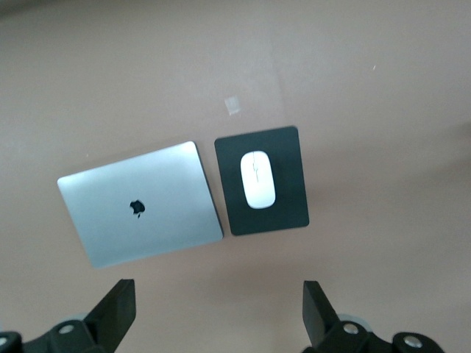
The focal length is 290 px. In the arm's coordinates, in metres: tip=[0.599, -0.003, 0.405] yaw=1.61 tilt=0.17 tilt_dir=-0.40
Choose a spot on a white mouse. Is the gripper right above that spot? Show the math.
White mouse: pixel (255, 167)
Spot straight below the gripper: (247, 161)
Error right in the image ≈ 0.017 m
Error up in the image ≈ -0.012 m
Image right, in the arm's axes = (cos(yaw), sin(yaw)) = (cos(1.61), sin(1.61)) = (-0.039, 0.999)
Image up, in the arm's axes = (-sin(yaw), cos(yaw)) = (-0.999, -0.039)
Move = error right × image right + error up × image up = 0.017 × (-0.039, 0.999) + (-0.012) × (-0.999, -0.039) = (0.011, 0.017) m
Goal = tip + move = (0.599, -0.003) + (0.011, 0.017) = (0.610, 0.014) m
Distance to move = √(0.011² + 0.017²) = 0.02025 m
Lined up (within 0.02 m)? 0.02025 ≥ 0.02, so no
